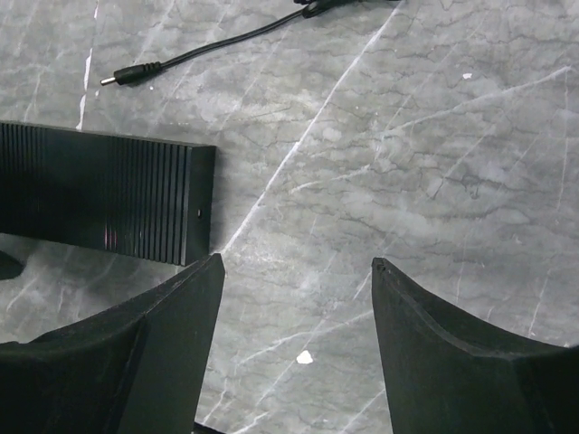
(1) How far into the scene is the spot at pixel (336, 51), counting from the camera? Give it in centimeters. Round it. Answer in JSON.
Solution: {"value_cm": 20}
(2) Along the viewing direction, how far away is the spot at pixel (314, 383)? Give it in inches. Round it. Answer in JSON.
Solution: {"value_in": 9}
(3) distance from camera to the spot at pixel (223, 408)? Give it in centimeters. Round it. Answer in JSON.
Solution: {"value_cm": 26}
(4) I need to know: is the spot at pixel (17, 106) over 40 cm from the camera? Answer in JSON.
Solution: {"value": false}
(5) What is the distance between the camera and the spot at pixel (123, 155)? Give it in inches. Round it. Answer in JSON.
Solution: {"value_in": 8}
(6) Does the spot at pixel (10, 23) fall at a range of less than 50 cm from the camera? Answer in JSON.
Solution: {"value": true}
